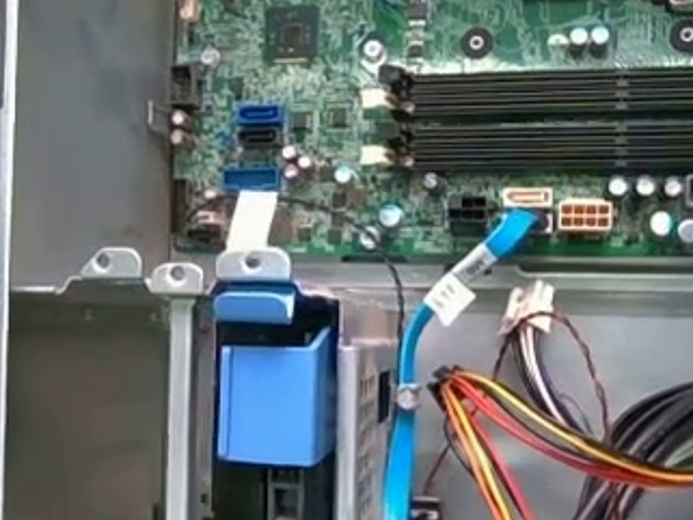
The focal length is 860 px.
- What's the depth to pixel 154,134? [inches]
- 13.5 inches
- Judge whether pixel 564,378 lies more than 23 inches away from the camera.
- nope
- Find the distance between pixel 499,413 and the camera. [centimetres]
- 26.6 centimetres
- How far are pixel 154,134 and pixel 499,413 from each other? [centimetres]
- 17.6 centimetres
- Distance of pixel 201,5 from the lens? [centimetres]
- 35.9 centimetres
